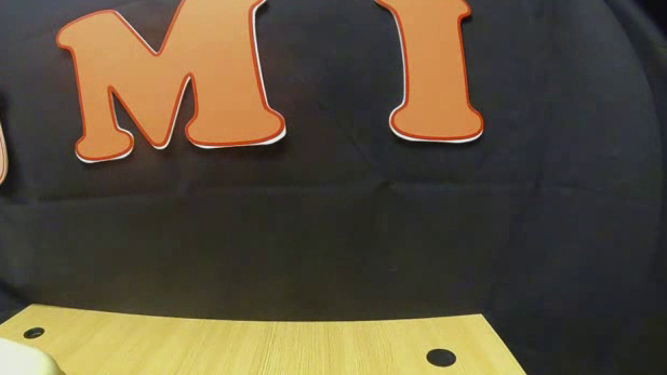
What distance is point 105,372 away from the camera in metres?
0.402

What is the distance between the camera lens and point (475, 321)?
0.638 metres

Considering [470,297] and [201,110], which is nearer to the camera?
[201,110]

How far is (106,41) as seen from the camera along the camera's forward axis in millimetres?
448

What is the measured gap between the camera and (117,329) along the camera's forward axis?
1.762 feet

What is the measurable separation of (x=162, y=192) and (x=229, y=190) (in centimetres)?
11.5

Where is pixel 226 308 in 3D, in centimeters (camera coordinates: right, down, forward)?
(-19.8, 26.3, 60.4)

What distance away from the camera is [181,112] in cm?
48.8

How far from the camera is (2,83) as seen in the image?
16.72 inches

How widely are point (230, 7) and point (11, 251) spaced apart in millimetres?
738

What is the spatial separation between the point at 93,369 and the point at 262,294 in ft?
1.146

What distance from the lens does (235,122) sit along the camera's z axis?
501mm

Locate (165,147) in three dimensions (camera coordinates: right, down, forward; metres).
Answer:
(-0.257, -0.080, 0.501)

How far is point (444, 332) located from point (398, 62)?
1.761 feet

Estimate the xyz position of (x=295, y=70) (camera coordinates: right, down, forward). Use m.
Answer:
(-0.044, -0.198, 0.495)

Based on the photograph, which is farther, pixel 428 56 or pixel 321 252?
pixel 321 252

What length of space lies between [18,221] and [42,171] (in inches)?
6.23

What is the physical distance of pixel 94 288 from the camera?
56.1 cm

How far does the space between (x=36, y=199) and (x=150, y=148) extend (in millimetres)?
289

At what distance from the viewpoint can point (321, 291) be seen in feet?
1.992

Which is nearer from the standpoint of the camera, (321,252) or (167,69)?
(167,69)
